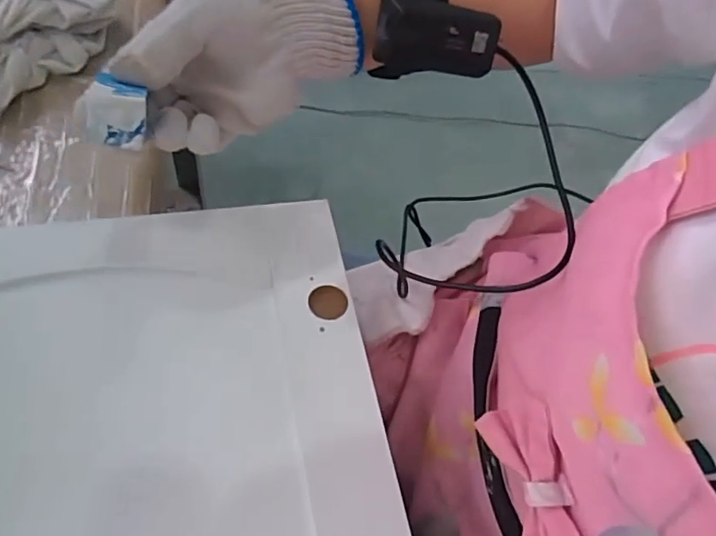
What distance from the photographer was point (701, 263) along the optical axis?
19.4 cm

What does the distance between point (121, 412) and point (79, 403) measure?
2.5 centimetres

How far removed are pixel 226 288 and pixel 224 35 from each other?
151 mm

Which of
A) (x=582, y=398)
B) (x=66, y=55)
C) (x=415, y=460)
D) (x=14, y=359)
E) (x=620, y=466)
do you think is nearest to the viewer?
(x=620, y=466)

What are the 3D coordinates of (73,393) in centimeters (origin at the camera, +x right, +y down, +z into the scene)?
(-17.3, 7.6, 30.7)

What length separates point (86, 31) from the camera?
448 mm

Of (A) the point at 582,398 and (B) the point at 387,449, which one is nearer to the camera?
(A) the point at 582,398

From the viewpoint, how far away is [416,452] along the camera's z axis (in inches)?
15.08

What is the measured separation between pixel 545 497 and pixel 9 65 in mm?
476

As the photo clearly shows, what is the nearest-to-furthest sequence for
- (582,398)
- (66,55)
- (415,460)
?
(582,398) → (415,460) → (66,55)

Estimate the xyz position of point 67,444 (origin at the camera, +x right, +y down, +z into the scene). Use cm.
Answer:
(-16.9, 10.2, 29.3)

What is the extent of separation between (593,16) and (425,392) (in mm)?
257

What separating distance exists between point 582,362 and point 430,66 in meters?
0.178

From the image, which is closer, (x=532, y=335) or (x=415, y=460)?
(x=532, y=335)

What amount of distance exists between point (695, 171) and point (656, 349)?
0.215 ft

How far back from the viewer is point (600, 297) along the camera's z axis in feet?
0.737

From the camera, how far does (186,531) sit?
0.278m

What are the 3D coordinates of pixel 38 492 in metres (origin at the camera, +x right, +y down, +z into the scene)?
(-0.176, 0.123, 0.276)

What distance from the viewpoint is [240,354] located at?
0.331 meters

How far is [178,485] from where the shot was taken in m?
0.292

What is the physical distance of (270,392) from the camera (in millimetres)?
324

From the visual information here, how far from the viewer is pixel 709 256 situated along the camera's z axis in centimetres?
19.2

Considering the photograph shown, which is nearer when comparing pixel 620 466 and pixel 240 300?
pixel 620 466
